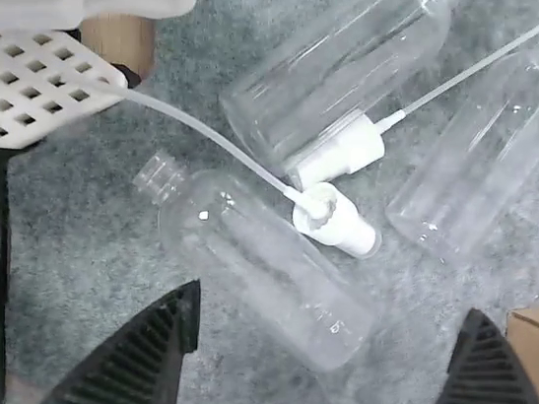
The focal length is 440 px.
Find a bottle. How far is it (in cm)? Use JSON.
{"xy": [241, 246], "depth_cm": 20.7}
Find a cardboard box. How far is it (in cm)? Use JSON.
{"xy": [530, 325], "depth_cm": 22.9}
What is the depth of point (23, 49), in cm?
16.8
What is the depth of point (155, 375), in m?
0.097
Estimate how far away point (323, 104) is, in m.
0.192
